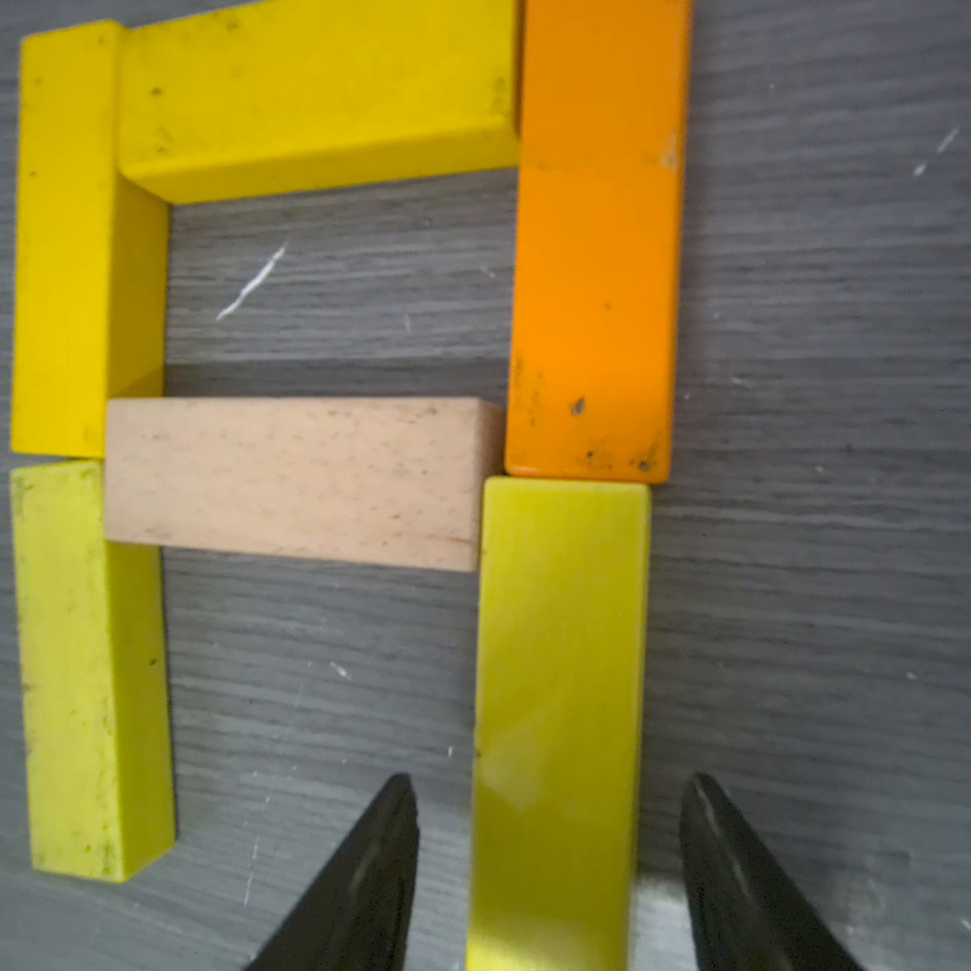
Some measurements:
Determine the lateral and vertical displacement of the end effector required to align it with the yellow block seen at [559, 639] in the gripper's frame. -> Left by 0.0 in, up by 1.2 in
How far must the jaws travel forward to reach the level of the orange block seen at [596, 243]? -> 1.4 in
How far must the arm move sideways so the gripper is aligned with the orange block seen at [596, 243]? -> Right by 0.2 in
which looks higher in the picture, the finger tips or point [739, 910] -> The finger tips
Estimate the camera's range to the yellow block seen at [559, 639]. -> 3.4 in
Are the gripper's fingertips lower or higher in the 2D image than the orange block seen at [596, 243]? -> Lower
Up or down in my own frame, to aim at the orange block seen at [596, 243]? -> Up
